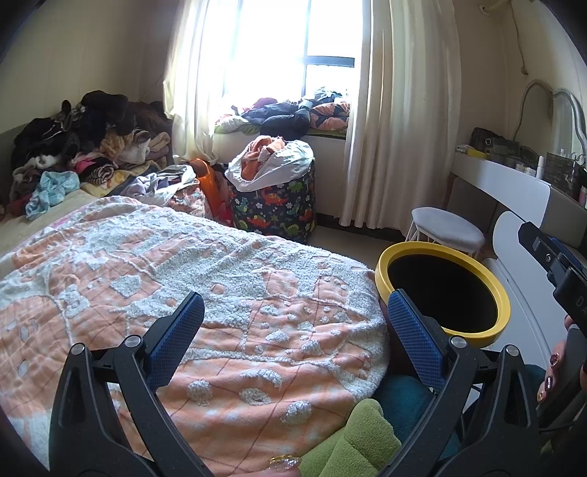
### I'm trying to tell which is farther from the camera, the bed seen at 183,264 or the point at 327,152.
point at 327,152

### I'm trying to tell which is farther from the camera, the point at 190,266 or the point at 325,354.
point at 190,266

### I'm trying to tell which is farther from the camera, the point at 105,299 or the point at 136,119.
point at 136,119

